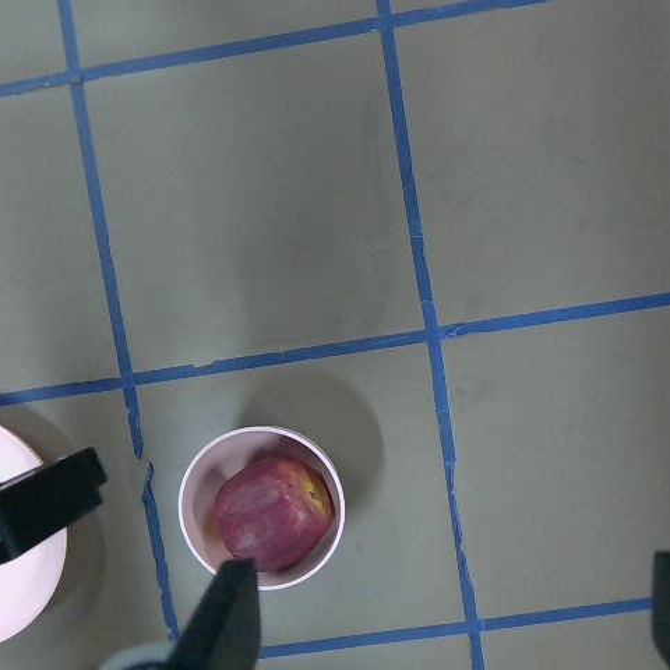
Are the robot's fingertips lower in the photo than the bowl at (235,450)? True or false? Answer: true
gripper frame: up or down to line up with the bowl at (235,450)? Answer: down
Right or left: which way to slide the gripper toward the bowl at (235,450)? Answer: left
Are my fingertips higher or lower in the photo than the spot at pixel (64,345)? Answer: lower
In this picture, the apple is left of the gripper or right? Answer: left
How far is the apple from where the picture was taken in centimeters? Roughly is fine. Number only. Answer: 46
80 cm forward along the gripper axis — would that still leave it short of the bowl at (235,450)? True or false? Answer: false
